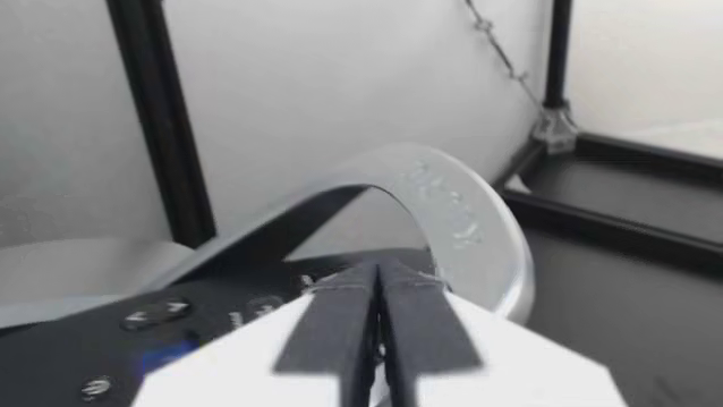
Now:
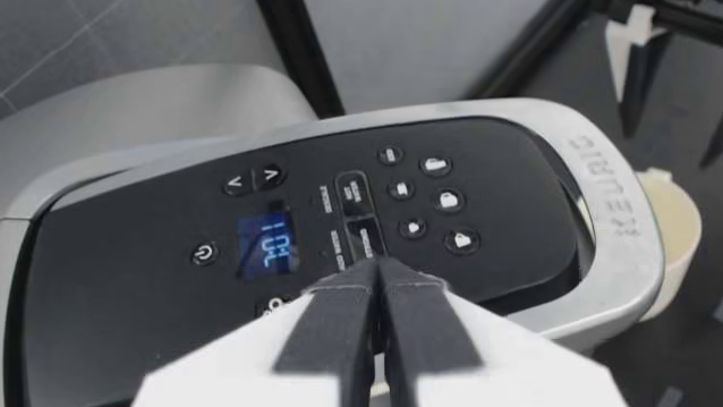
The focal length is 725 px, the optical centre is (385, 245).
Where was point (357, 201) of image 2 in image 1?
hidden
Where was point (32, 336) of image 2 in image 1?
out of view
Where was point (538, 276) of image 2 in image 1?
hidden
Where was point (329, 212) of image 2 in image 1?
hidden
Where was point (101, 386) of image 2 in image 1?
out of view
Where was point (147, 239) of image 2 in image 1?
[26, 379]
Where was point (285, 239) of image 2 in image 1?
hidden
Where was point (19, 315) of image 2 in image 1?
out of view
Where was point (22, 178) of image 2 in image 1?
out of view
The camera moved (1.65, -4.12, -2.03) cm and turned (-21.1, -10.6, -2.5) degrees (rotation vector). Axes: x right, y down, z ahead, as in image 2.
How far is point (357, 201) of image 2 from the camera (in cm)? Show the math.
Match in image 1: hidden, so can't triangulate
Estimated depth ~ 22.8 cm
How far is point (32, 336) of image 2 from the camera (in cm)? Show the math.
Match in image 1: out of view, so can't triangulate
Estimated depth ~ 22.0 cm
